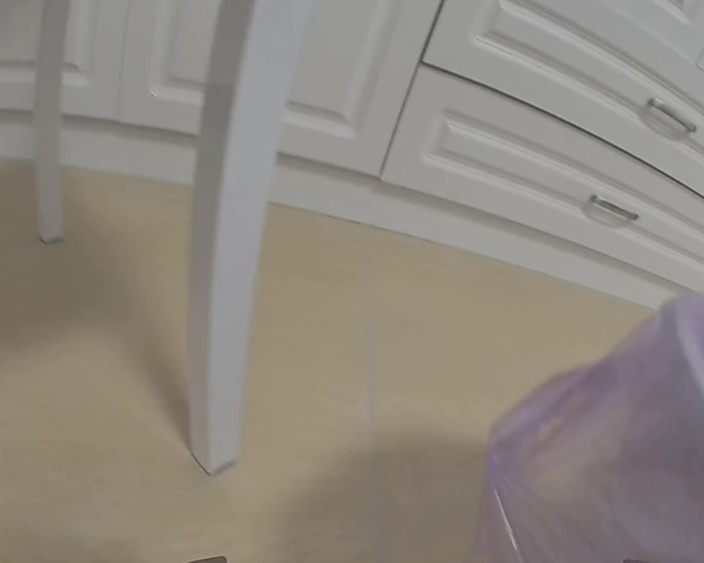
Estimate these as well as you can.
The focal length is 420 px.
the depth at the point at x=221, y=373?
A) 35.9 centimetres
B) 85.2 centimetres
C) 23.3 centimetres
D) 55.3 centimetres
C)
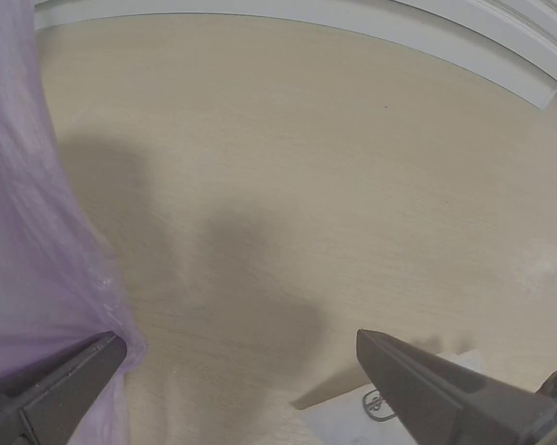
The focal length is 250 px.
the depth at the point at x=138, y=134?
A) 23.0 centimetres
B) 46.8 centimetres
A)
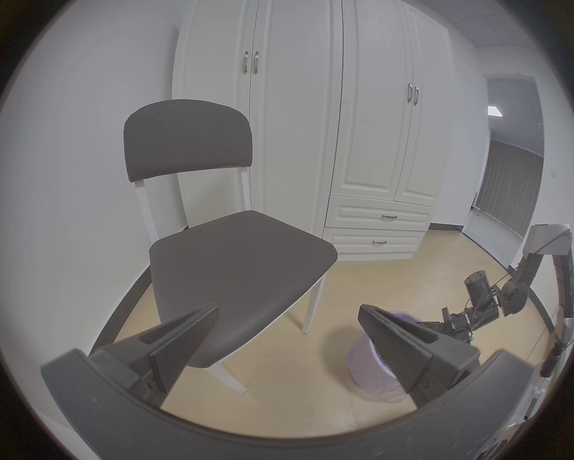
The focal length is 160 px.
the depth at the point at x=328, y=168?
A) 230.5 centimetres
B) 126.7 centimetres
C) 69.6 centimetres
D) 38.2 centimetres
C)
